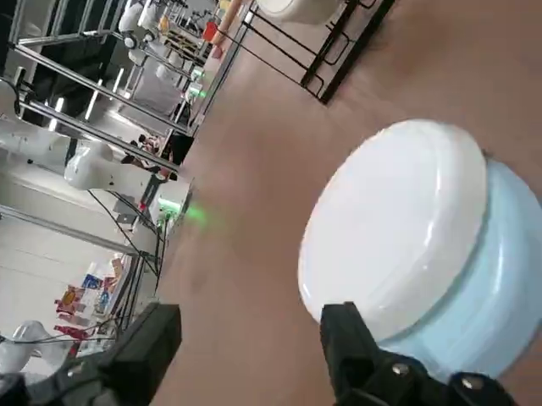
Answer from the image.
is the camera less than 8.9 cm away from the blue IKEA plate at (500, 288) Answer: No
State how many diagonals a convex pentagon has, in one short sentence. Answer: A convex pentagon has five diagonals.
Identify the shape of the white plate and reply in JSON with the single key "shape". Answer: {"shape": "round"}
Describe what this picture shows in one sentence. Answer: A white plate and a pale blue plate overlap on a brown surface near black gripper fingers, with a black wire rack at the top and white robot arms and metal frames in the background.
